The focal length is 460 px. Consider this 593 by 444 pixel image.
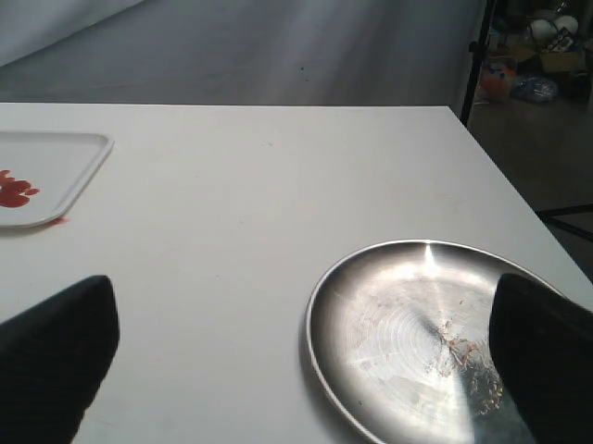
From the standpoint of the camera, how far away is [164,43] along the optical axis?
3.882 feet

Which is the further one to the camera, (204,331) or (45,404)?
(204,331)

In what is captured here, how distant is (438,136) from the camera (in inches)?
24.80

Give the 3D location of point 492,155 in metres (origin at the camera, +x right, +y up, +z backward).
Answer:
(1.069, 0.262, -2.496)

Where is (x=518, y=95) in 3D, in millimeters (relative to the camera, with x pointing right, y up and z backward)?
(1614, 785, -3336)

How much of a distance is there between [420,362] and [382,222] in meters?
0.168

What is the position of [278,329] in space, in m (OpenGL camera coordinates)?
(-0.013, -0.093, -0.339)

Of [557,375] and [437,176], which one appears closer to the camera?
[557,375]

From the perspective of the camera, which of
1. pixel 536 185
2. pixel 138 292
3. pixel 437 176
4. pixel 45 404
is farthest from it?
pixel 536 185

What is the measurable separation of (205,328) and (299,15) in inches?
40.87

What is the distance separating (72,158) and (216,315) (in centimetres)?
31.3

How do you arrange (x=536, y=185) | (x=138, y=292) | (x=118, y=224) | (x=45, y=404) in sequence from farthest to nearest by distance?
(x=536, y=185)
(x=118, y=224)
(x=138, y=292)
(x=45, y=404)

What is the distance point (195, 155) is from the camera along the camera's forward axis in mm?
564

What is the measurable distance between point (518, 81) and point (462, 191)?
130.26 inches

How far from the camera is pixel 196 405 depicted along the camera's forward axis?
0.941 ft

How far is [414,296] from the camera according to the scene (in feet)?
1.202

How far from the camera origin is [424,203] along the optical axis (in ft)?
1.598

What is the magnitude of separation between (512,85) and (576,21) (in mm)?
1408

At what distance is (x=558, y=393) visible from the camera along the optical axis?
0.267 feet

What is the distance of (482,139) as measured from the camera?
2.673m

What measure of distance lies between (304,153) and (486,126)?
101.15 inches

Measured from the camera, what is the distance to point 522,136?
2.719 metres
